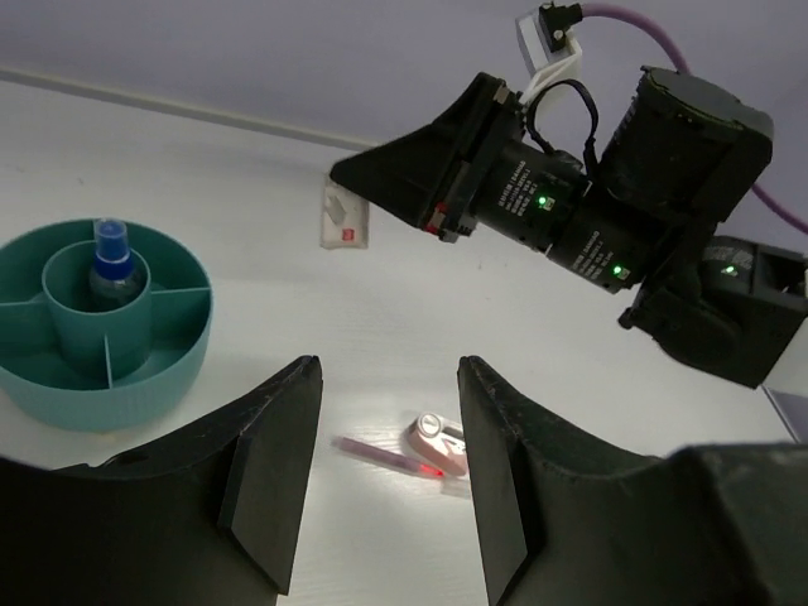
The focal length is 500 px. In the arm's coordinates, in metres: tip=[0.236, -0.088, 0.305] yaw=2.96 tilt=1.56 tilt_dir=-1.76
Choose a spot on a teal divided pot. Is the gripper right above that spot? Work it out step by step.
Teal divided pot: at (82, 369)
Going straight down, the gripper lands at: (257, 562)
Error right in the picture: about -0.152 m
Error up in the picture: about 0.110 m
Picture right, in the arm's axes = (cos(yaw), sin(yaw)) = (cos(2.96), sin(2.96)) = (-0.984, 0.181)
Picture up, in the arm's axes = (-sin(yaw), cos(yaw)) = (-0.181, -0.984)
Move = error right * picture right + error up * picture up = -0.152 * (-0.984, 0.181) + 0.110 * (-0.181, -0.984) = (0.130, -0.136) m
Target = tip + move = (0.236, -0.088) + (0.130, -0.136) = (0.366, -0.224) m
Distance to move = sqrt(0.130^2 + (-0.136)^2) = 0.188 m
Lined up (within 0.02 m)? 0.188 >= 0.02, so no
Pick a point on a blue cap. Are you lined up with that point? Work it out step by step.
Blue cap: at (114, 261)
Going straight down, the gripper lands at: (257, 562)
Error right in the picture: about -0.133 m
Error up in the picture: about 0.138 m
Picture right, in the arm's axes = (cos(yaw), sin(yaw)) = (cos(2.96), sin(2.96)) = (-0.984, 0.181)
Picture up, in the arm's axes = (-sin(yaw), cos(yaw)) = (-0.181, -0.984)
Move = error right * picture right + error up * picture up = -0.133 * (-0.984, 0.181) + 0.138 * (-0.181, -0.984) = (0.106, -0.160) m
Target = tip + move = (0.236, -0.088) + (0.106, -0.160) = (0.342, -0.248) m
Distance to move = sqrt(0.106^2 + (-0.160)^2) = 0.192 m
Lined up (within 0.02 m)? 0.192 >= 0.02, so no
